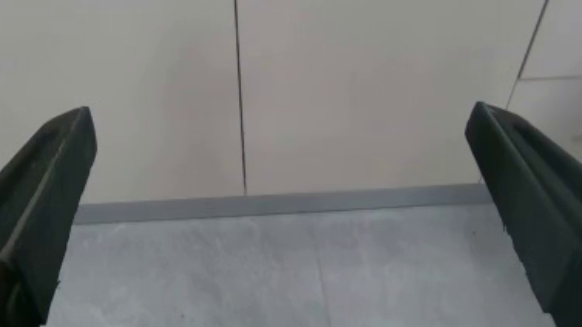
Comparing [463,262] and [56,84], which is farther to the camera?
[463,262]

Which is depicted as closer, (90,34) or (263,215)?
(90,34)

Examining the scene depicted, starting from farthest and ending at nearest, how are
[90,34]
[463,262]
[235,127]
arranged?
[463,262] > [235,127] > [90,34]

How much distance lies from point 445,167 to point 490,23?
27.7 cm

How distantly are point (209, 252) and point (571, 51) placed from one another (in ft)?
2.219

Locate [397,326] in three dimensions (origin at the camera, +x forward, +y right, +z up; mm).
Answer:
(854, 173, -268)

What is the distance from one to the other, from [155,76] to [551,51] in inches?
22.54

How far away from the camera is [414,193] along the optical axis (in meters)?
1.015

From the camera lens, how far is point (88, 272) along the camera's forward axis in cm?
89.1

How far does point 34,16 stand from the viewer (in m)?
0.601

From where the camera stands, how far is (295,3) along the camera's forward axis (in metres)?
0.645

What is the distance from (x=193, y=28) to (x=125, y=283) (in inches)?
19.15

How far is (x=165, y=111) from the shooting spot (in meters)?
0.738

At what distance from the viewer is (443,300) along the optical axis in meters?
0.890

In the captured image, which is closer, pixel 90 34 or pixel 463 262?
pixel 90 34

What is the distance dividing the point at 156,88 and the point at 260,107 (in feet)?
0.512

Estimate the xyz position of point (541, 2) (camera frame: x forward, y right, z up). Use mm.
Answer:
(691, 333, 217)

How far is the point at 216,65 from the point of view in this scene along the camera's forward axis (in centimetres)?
69.4

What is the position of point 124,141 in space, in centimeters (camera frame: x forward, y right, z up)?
(76.5, -26.3, 3.5)

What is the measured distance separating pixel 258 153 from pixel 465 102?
33.3 centimetres

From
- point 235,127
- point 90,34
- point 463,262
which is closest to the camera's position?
point 90,34

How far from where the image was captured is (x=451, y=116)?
0.813 m

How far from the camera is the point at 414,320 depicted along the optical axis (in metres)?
0.863
